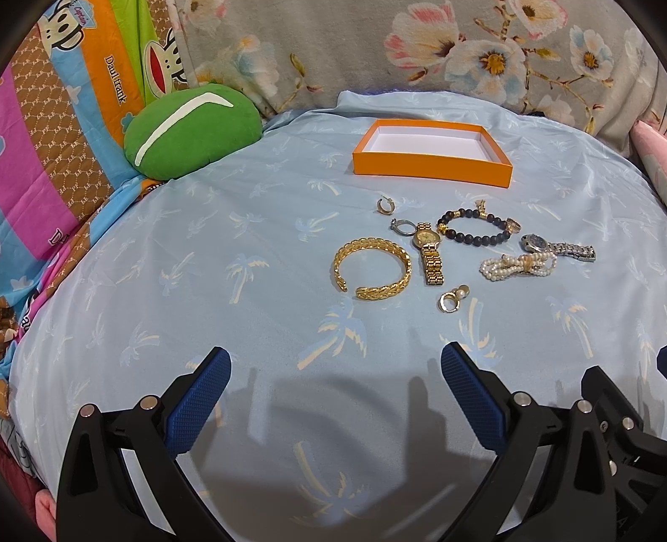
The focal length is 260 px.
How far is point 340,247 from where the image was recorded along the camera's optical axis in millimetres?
217

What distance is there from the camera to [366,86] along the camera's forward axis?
519mm

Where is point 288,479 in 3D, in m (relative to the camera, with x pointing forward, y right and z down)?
(0.097, -0.023, 0.103)

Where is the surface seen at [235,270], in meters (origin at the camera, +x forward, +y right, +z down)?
(0.215, -0.086, -0.001)

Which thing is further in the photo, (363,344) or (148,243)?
(148,243)

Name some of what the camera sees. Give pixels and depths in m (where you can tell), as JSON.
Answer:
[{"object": "colourful cartoon blanket", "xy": [52, 136]}, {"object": "green round cushion", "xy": [190, 127], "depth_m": 0.460}, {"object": "dark bead bracelet", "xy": [475, 226]}, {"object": "pearl bracelet", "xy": [519, 266]}, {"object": "silver watch", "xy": [559, 247]}, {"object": "pearl earring", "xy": [452, 300], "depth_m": 0.161}]

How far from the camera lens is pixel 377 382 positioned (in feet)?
0.429

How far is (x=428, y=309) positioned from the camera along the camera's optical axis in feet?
0.524

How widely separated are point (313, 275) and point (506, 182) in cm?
26.2

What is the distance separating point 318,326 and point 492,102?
0.675m

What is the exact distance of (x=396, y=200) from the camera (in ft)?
0.858

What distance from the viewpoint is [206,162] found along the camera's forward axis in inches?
19.45

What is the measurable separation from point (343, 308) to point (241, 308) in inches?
2.97

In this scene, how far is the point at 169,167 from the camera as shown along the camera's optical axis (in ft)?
1.506

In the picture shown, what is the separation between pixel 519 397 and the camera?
62mm

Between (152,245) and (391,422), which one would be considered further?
(152,245)

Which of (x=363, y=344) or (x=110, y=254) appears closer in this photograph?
(x=363, y=344)

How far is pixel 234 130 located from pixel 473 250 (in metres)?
0.566
